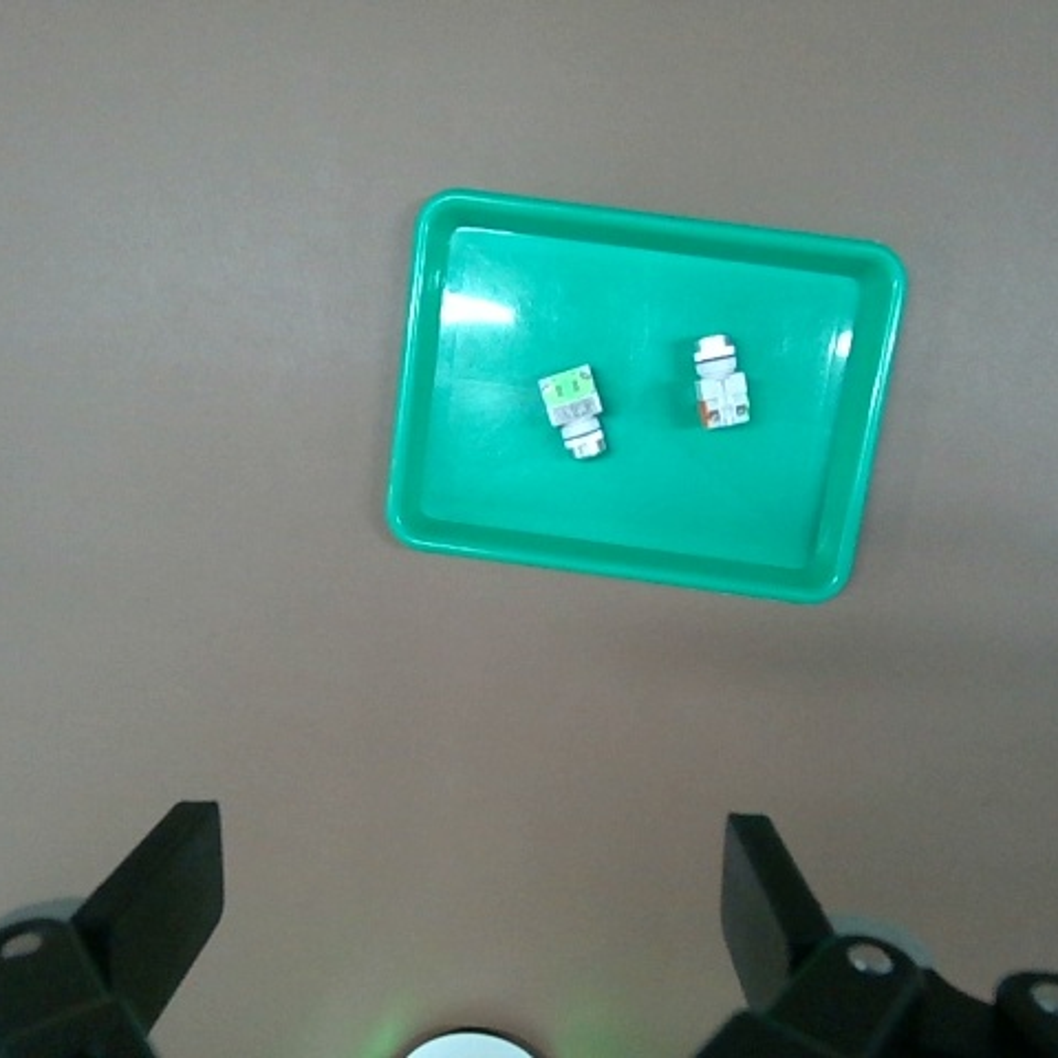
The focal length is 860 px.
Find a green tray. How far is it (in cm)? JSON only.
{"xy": [455, 474], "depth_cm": 63.9}
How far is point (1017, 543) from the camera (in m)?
0.630
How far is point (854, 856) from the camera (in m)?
0.678
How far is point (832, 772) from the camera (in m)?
0.666
